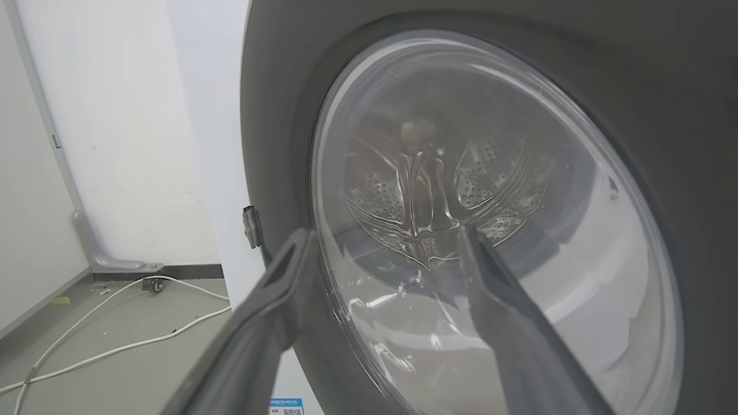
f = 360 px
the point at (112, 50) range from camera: 0.939 metres
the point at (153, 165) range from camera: 1.056 metres
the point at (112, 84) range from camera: 0.973 metres
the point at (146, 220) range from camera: 1.130 metres
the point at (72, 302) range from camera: 1.121 metres
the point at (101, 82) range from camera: 0.974 metres
